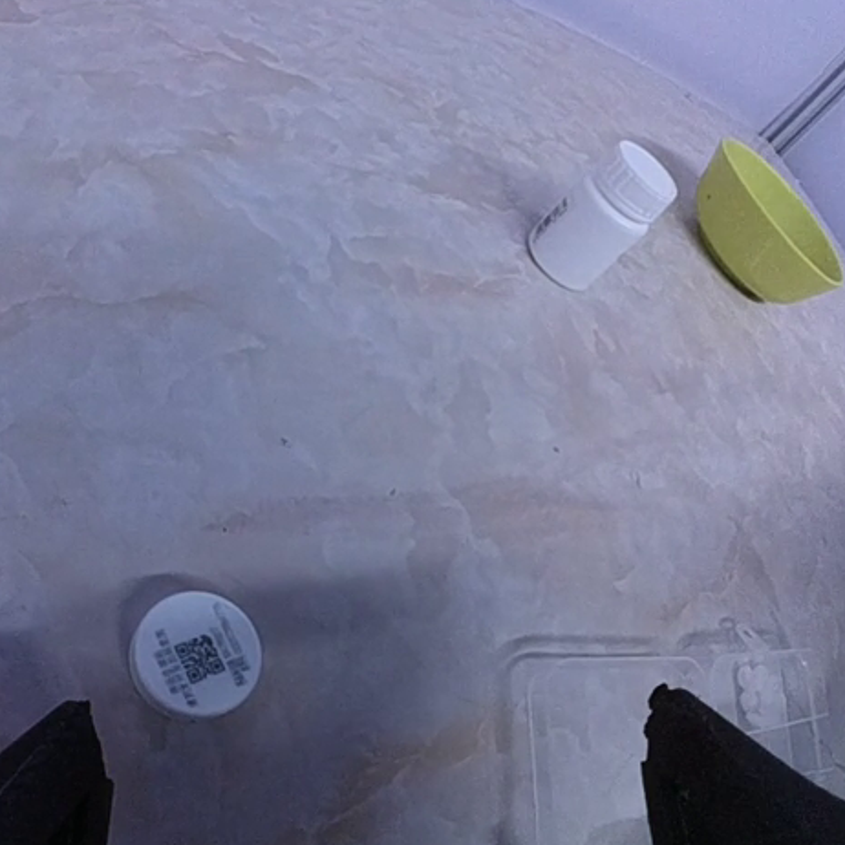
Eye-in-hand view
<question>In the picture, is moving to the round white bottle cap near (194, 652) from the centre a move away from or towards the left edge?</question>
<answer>Towards.</answer>
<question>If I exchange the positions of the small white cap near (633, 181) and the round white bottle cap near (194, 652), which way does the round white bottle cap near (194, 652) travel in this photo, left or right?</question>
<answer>Right.</answer>
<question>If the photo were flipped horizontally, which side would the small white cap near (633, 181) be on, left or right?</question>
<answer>Left.</answer>
